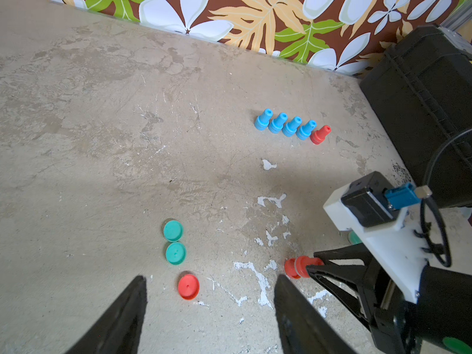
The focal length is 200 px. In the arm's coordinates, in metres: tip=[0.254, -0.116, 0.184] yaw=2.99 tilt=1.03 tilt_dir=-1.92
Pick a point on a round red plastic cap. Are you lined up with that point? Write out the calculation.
Round red plastic cap: at (188, 285)
Going straight down, the gripper lands at: (169, 293)
Offset right in the picture: about 0.023 m
Offset up in the picture: about 0.009 m
Picture right, in the arm's axes = (cos(yaw), sin(yaw)) = (cos(2.99), sin(2.99)) = (-0.989, 0.151)
Picture up, in the arm's axes = (-sin(yaw), cos(yaw)) = (-0.151, -0.989)
Move = offset right * picture right + offset up * picture up = 0.023 * (-0.989, 0.151) + 0.009 * (-0.151, -0.989) = (-0.024, -0.005) m
New position = tip + move = (0.254, -0.116) + (-0.024, -0.005) = (0.230, -0.121) m
Distance to move = sqrt((-0.024)^2 + (-0.005)^2) = 0.025 m
Lined up (within 0.02 m)? 0.025 >= 0.02, so no
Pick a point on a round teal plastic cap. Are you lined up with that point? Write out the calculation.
Round teal plastic cap: at (177, 249)
Going straight down, the gripper lands at: (169, 293)
Offset right in the picture: about 0.005 m
Offset up in the picture: about 0.047 m
Picture right, in the arm's axes = (cos(yaw), sin(yaw)) = (cos(2.99), sin(2.99)) = (-0.989, 0.151)
Picture up, in the arm's axes = (-sin(yaw), cos(yaw)) = (-0.151, -0.989)
Move = offset right * picture right + offset up * picture up = 0.005 * (-0.989, 0.151) + 0.047 * (-0.151, -0.989) = (-0.012, -0.046) m
New position = tip + move = (0.254, -0.116) + (-0.012, -0.046) = (0.242, -0.162) m
Distance to move = sqrt((-0.012)^2 + (-0.046)^2) = 0.048 m
Lined up (within 0.02 m)? 0.048 >= 0.02, so no
